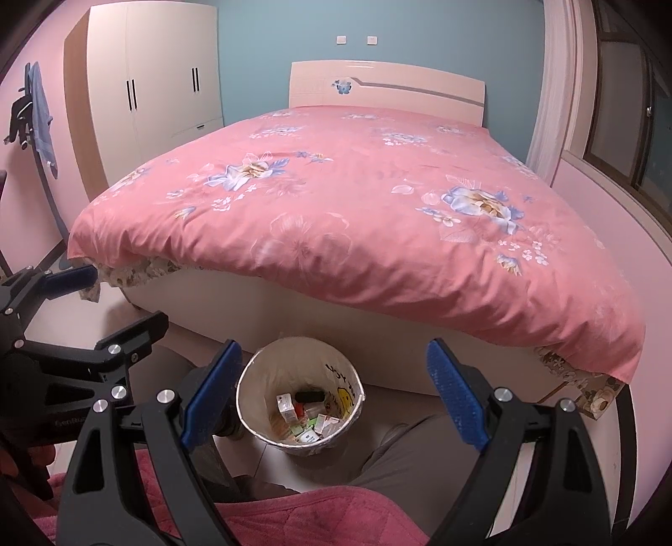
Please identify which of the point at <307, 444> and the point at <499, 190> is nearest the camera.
point at <307, 444>
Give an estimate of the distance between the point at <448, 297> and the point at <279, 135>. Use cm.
102.6
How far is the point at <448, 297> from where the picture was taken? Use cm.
33.8
